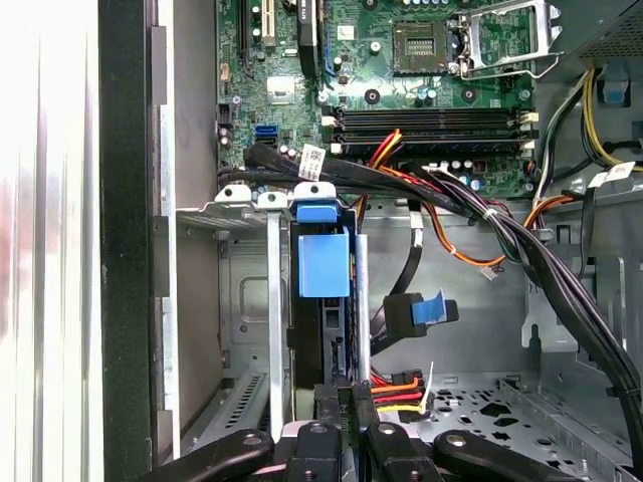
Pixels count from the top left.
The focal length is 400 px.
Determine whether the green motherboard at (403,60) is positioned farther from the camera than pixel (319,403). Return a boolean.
true
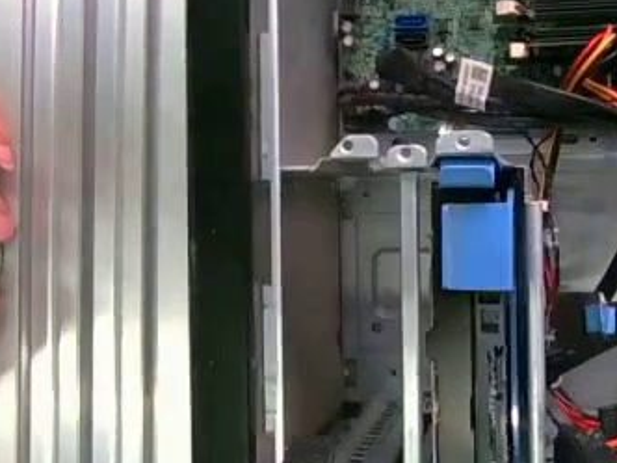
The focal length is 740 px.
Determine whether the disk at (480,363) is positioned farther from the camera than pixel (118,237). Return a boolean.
false
